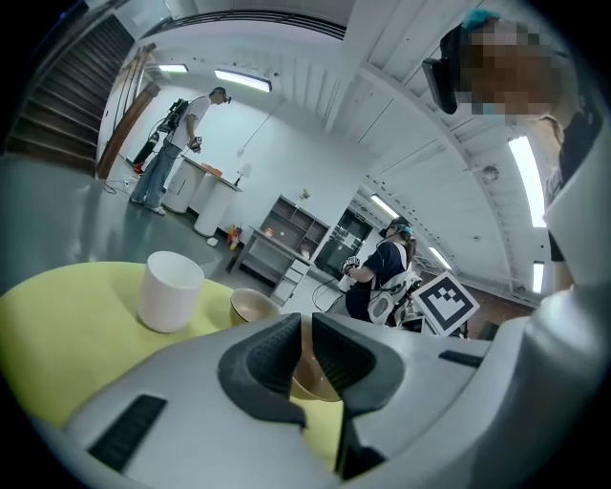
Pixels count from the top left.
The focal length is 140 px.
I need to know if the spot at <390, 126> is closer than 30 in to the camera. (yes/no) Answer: no
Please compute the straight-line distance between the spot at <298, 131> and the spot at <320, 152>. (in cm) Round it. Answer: 52 cm
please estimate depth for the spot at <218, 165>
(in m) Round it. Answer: 1.90 m
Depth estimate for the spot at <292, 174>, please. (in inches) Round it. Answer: 80 in
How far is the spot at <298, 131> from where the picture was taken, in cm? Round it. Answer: 198 cm
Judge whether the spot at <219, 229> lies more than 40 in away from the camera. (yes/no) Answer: yes
